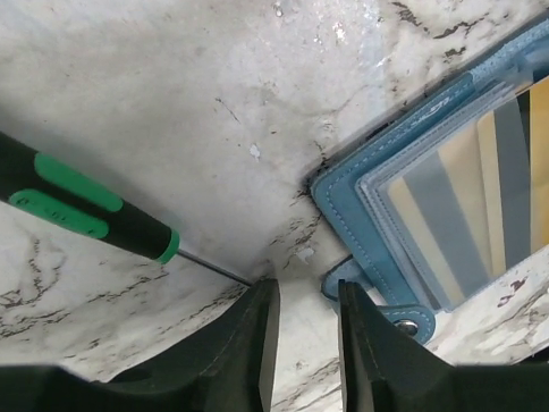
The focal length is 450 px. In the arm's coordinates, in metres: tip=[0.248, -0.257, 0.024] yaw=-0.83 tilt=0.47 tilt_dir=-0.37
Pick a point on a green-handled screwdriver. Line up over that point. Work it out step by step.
Green-handled screwdriver: at (0, 167)
Going straight down, the gripper lands at: (297, 272)
Gap right in the picture ≈ -0.064 m
Gap up in the picture ≈ 0.065 m
Picture right, in the arm's axes = (cos(yaw), sin(yaw)) = (cos(-0.83), sin(-0.83)) = (0.675, -0.738)
Picture up, in the arm's axes = (-sin(yaw), cos(yaw)) = (0.738, 0.675)
Move = gap right × picture right + gap up × picture up = -0.064 × (0.675, -0.738) + 0.065 × (0.738, 0.675) = (0.005, 0.091) m
New position = tip + move = (0.248, -0.257) + (0.005, 0.091) = (0.253, -0.166) m
Distance to move = √(0.005² + 0.091²) = 0.091 m
Already lined up (within 0.02 m)? 0.091 ≥ 0.02, so no
